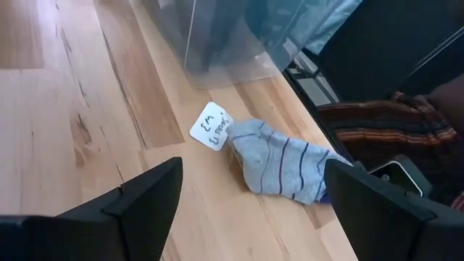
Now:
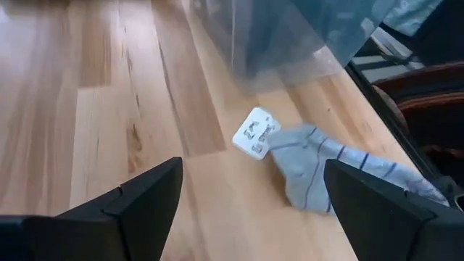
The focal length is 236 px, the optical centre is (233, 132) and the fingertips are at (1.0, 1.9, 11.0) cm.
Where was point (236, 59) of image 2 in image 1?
[190, 55]
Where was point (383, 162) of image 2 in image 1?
[319, 149]
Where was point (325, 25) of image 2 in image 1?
[266, 34]
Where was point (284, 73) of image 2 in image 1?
[232, 72]
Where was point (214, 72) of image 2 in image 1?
[165, 66]
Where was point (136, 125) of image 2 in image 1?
[82, 116]
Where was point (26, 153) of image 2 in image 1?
out of view
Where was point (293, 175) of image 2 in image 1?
[253, 162]
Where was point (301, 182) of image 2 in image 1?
[257, 168]
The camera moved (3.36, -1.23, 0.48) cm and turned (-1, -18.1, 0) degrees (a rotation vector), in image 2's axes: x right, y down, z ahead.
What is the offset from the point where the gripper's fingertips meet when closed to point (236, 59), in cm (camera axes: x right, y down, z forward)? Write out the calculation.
In image 1: (190, 55)
Lens distortion: small
Without the rotation = (190, 55) rotated by (1, 18.1, 0) degrees = (265, 51)
Disparity in x = 265 - 236 = 29 px
Pixels from centre = 265 - 233 = 32 px
Depth = (focal length × move right - pixels from centre × move ahead) / disparity = (236 × 3.36 - 32 × 0.48) / 29 = (792.96 - 15.36) / 29 = 777.6 / 29 = 26.8 cm
Right of the camera = (x - centre x) × depth / focal length = (236 - 233) × 26.8 / 236 = 0.3 cm
Down from the camera = (y - centre y) × depth / focal length = (59 - 132) × 26.8 / 236 = -8.3 cm
Offset = (right, down, depth) - fingertips = (0.3, -8.3, 26.8) - (1.0, 1.9, 11.0) = (-0.7, -10.2, 15.8) cm
Between the fingers? no
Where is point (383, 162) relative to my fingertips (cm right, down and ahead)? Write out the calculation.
In image 1: (319, 149)
Lens distortion: small
Without the rotation = (319, 149) rotated by (1, 18.1, 0) degrees = (418, 148)
Disparity in x = 418 - 383 = 35 px
Pixels from centre = 418 - 233 = 185 px
Depth = (focal length × move right - pixels from centre × move ahead) / disparity = (236 × 3.36 - 185 × 0.48) / 35 = (792.96 - 88.8) / 35 = 704.16 / 35 = 20.1 cm
Right of the camera = (x - centre x) × depth / focal length = (383 - 233) × 20.1 / 236 = 12.8 cm
Down from the camera = (y - centre y) × depth / focal length = (162 - 132) × 20.1 / 236 = 2.6 cm
Offset = (right, down, depth) - fingertips = (12.8, 2.6, 20.1) - (1.0, 1.9, 11.0) = (11.8, 0.7, 9.1) cm
Between the fingers? no
